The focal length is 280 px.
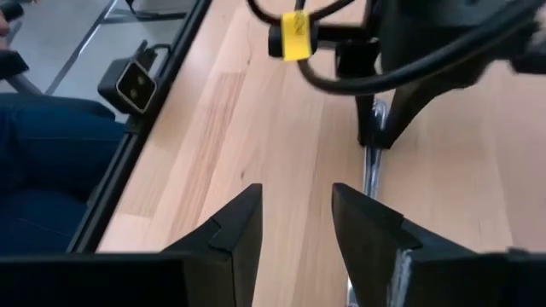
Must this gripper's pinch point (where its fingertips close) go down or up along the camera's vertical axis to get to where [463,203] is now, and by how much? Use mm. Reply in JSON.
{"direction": "down", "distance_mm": 20}

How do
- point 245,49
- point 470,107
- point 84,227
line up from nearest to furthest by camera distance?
1. point 470,107
2. point 84,227
3. point 245,49

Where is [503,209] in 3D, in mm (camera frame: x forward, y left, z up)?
(197, -166, -41)

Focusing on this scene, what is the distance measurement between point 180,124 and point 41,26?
2.736 m

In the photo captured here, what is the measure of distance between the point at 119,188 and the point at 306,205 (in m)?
0.188

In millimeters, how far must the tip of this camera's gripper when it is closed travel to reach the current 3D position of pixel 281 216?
126

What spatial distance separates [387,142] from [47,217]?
2.032ft

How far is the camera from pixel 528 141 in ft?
0.708

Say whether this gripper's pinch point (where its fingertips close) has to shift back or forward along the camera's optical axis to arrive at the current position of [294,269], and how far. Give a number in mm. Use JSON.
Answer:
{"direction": "forward", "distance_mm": 99}

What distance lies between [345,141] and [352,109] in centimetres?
3.6

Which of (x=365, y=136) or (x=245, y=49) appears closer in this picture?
(x=365, y=136)

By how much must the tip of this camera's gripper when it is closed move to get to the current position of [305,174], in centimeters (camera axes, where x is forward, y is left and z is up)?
(13.4, -1.9, -0.1)

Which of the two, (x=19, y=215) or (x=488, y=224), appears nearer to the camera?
(x=488, y=224)

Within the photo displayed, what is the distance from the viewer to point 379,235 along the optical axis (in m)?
0.070

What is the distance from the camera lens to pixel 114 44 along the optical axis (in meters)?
1.850

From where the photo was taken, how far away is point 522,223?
0.191m

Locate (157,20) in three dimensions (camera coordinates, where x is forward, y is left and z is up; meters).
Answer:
(1.870, 0.773, 0.884)

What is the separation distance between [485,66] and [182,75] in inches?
11.94

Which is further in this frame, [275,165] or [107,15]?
[107,15]

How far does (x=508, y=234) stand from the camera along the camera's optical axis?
19.0cm

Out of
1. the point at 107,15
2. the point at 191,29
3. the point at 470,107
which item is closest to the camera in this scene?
the point at 470,107

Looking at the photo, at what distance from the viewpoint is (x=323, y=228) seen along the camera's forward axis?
0.218m

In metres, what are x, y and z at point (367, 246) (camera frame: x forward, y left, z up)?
(0.077, -0.026, -0.026)

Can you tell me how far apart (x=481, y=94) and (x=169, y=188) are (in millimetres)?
296

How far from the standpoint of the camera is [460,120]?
23.6 centimetres

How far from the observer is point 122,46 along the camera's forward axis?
5.964 ft

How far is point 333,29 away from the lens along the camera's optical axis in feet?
0.617
